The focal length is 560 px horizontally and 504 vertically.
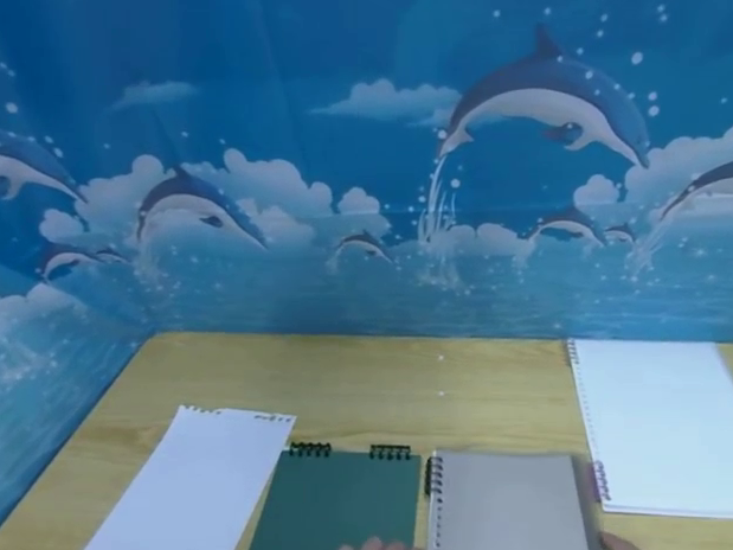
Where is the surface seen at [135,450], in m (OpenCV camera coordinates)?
(-0.255, 0.216, 0.646)

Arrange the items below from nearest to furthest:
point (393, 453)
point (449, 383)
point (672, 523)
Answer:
1. point (672, 523)
2. point (393, 453)
3. point (449, 383)

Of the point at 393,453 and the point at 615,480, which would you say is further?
the point at 393,453

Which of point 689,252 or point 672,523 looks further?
point 689,252

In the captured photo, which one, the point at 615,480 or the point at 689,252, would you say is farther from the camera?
the point at 689,252

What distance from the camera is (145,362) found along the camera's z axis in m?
0.767

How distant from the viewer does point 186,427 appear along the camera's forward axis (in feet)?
2.158

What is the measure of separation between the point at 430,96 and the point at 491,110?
0.057m

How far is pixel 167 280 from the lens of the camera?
2.480 ft

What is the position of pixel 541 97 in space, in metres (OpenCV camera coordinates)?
(0.157, -0.177, 0.497)

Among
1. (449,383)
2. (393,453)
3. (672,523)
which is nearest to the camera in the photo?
(672,523)

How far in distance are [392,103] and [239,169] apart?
18.6 centimetres

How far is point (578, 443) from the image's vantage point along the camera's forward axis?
566mm

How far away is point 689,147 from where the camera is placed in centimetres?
50.9

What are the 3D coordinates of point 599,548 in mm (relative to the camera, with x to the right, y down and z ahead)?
(200, 260, 462)

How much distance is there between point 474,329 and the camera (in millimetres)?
745

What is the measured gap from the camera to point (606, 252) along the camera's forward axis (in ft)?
1.982

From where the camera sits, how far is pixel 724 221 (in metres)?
0.557

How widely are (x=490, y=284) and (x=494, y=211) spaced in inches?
4.67

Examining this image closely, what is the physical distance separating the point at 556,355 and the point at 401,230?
0.884ft

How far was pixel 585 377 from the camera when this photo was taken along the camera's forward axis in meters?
0.649

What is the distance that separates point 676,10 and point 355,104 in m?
0.280

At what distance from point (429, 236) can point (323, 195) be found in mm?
125
